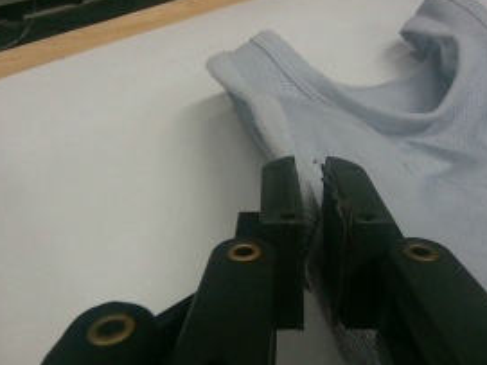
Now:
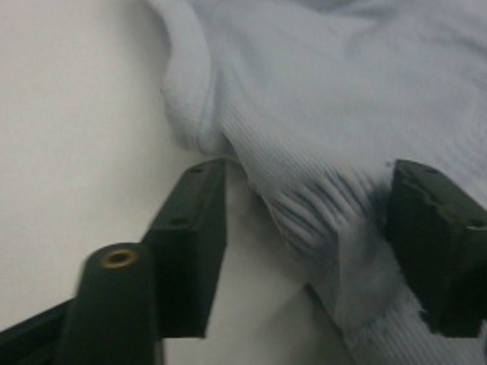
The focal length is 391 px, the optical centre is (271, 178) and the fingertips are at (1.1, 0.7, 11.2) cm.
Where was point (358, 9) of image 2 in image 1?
[431, 146]
